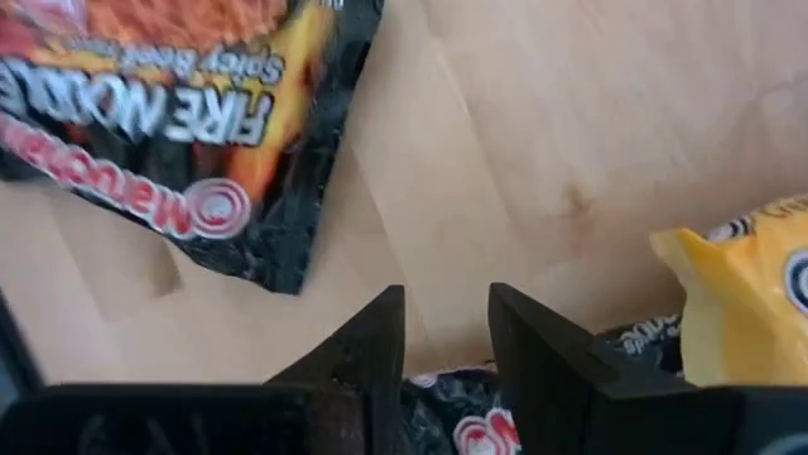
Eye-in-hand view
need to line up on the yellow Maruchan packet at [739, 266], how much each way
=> right by 6.4 cm / up by 1.7 cm
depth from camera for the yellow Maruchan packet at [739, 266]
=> 8.9 cm
